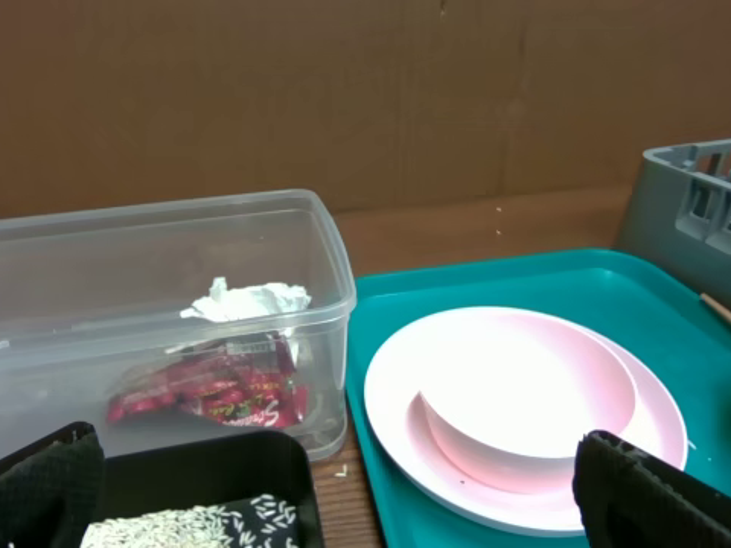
Question: Report the distance the pink plate at pixel (541, 515) lies ahead of the fingertips along the gripper's heading. Give it in centimetres.
Answer: 10 cm

Question: Where does the pink plate at pixel (541, 515) lie vertically with respect to the gripper's line of approach, according to the wrist camera? Give it in centimetres.
Answer: down by 14 cm

Question: Is the pink plate at pixel (541, 515) positioned to the left or right of the gripper in this frame?
Answer: right

